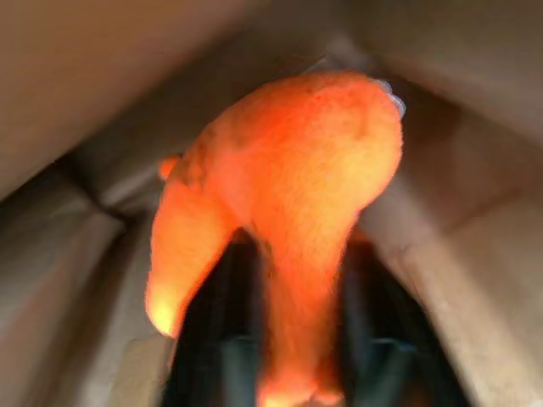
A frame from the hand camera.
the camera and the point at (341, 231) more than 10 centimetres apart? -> No.
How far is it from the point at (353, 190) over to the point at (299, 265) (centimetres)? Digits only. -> 2.2
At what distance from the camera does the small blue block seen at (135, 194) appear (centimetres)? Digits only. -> Can't see any small blue block.
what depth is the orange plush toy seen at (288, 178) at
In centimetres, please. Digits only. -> 7.8
